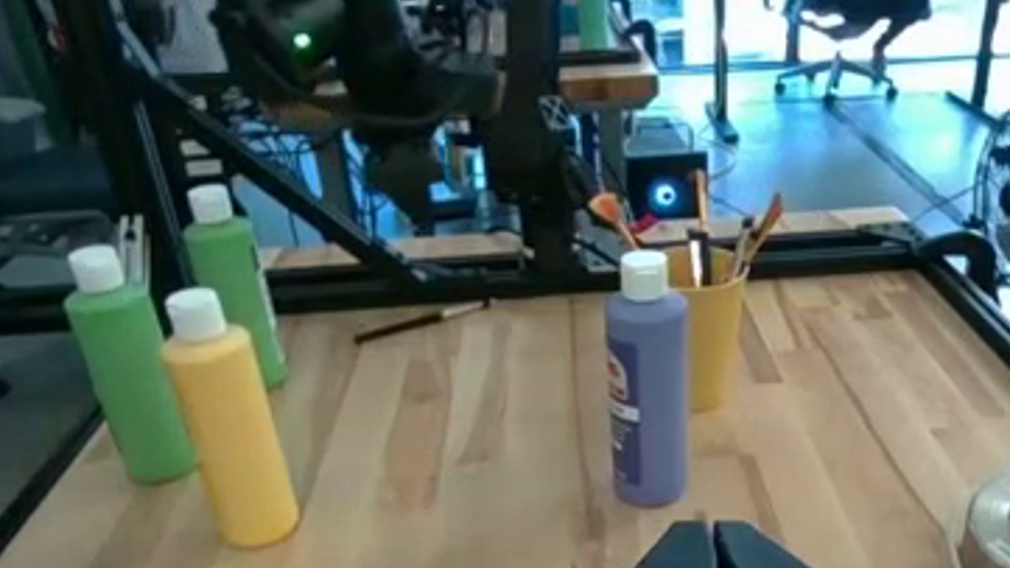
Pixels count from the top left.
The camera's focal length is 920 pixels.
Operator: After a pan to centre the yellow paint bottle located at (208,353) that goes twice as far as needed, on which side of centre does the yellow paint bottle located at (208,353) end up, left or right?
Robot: Right
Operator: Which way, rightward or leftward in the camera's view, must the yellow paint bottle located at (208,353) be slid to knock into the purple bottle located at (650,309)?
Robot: Rightward
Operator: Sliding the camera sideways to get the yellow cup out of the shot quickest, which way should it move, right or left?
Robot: Left
